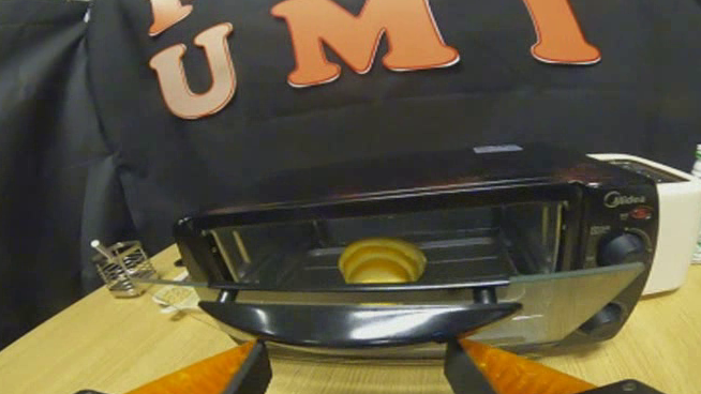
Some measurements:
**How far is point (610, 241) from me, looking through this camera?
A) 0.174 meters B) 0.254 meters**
A)

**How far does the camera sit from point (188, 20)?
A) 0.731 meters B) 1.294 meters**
A)

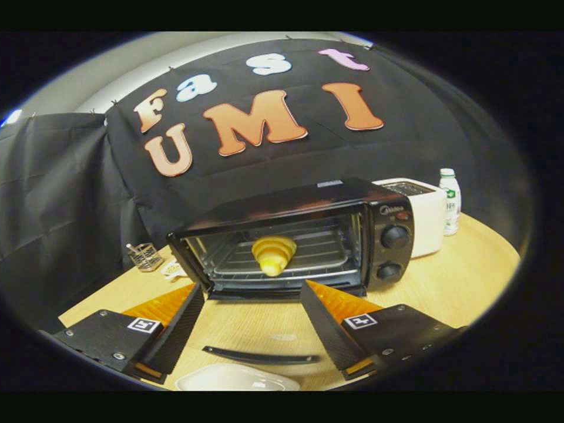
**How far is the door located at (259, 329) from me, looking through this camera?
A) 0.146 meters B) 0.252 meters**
B)

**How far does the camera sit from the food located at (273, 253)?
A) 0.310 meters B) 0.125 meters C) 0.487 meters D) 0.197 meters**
A)

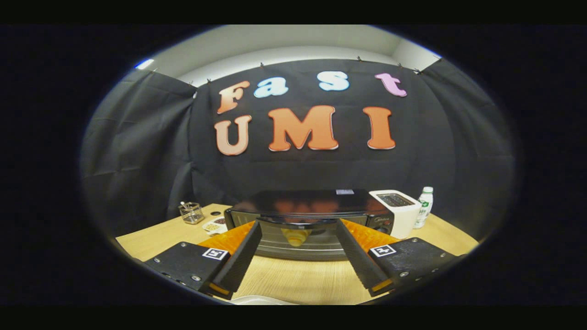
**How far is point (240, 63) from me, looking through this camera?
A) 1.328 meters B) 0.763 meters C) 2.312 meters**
B)

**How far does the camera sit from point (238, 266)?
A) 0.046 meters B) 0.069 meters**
B)

